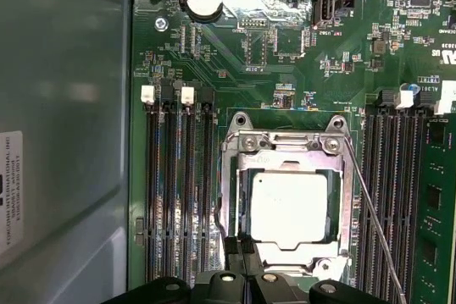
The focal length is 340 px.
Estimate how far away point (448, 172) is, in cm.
16.8
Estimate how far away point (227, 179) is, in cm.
19.1
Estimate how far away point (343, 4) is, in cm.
18.3
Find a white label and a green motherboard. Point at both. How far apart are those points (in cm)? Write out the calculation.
White label: pixel (1, 149), depth ≈ 8.0 cm
Green motherboard: pixel (284, 58), depth ≈ 19.0 cm
Gap across the image ≈ 10.0 cm
Depth gap = 19.0 - 8.0 = 11.0 cm
Distance = √(gap across the image² + depth gap²) = √(10.0² + 11.0²) = 14.9 cm
